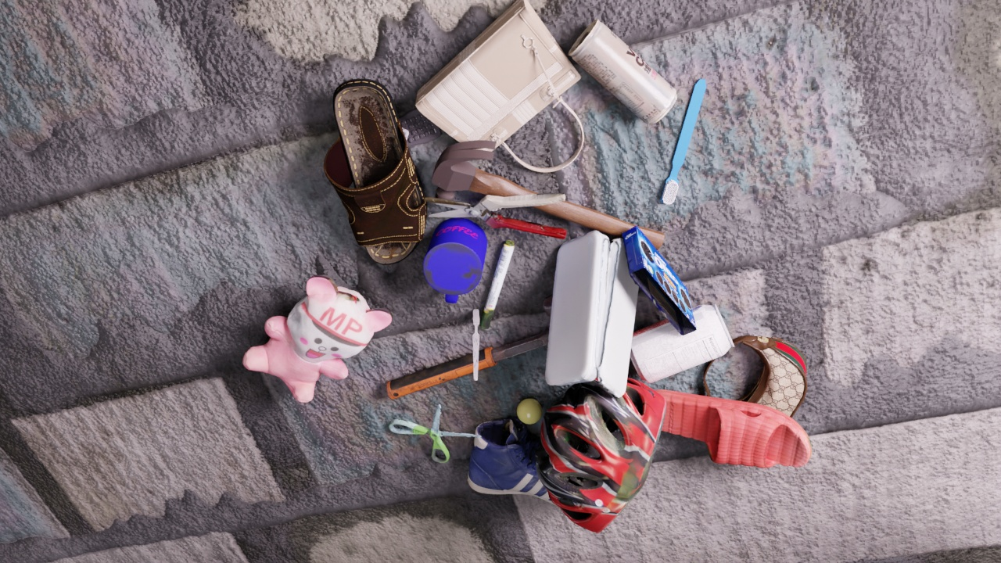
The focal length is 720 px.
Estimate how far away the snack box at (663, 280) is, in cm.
96.5
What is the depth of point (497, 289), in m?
1.03
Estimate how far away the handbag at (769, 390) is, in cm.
107.7
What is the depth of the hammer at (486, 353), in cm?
110.0
